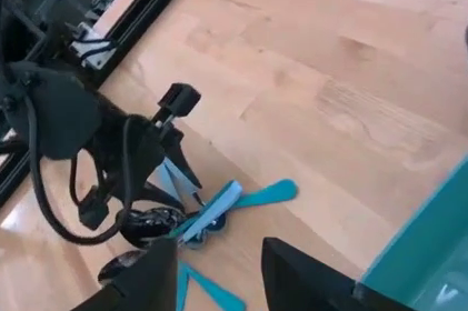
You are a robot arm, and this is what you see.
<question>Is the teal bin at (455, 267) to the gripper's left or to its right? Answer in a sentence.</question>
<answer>The teal bin at (455, 267) is positioned to the gripper's right.</answer>
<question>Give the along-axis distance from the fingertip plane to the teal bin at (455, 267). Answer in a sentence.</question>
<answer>Counting only the direction the gripper points, the teal bin at (455, 267) is ahead of the jaw tips by 5.2 inches.</answer>
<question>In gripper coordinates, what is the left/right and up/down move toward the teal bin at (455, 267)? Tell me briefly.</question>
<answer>You'd move 7.5 inches right and 3.6 inches down.</answer>
